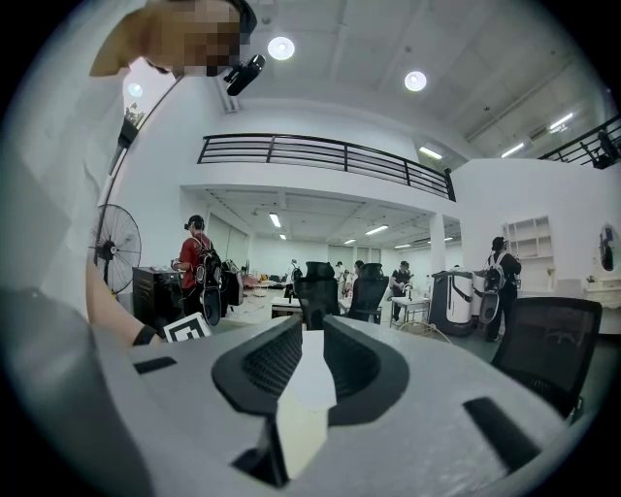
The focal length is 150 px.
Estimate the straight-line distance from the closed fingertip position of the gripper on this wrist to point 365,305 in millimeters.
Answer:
1451

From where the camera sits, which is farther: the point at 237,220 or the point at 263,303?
the point at 237,220

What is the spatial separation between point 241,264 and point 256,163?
12.832ft

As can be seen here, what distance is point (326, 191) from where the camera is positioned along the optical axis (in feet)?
8.097

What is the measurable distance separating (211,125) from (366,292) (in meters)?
4.800

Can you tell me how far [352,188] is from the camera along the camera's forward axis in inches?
97.92

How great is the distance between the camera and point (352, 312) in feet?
4.282

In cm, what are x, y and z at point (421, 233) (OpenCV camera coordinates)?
(413.0, -40.8, 480.2)

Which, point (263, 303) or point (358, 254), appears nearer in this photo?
point (263, 303)

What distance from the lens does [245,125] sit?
2.785 meters

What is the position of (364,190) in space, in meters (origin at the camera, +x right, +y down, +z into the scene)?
(0.940, -0.981, 2.507)

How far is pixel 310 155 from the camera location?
271.3cm

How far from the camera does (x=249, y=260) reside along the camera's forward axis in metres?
5.220

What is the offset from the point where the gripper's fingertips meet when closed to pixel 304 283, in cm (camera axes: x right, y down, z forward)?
(-7.0, 29.1, 112.5)

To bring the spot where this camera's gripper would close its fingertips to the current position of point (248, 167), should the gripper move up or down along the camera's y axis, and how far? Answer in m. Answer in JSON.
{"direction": "up", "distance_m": 1.456}

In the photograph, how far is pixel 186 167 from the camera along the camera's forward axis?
7.397ft

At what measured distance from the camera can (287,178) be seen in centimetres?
240.0

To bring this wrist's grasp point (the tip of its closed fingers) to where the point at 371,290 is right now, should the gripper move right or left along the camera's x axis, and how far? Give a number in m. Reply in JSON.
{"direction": "right", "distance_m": 0.581}

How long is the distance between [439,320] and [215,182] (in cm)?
472.2

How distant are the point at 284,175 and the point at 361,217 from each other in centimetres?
248.3

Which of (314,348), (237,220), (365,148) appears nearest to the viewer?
(314,348)

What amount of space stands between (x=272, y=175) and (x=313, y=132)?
1.640 meters

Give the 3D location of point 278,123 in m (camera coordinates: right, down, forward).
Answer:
(-0.813, -2.872, 2.851)

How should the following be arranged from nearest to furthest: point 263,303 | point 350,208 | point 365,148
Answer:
point 365,148 → point 350,208 → point 263,303

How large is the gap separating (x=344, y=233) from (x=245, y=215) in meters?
3.540

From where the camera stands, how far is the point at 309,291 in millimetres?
1235

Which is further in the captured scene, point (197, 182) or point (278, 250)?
point (278, 250)
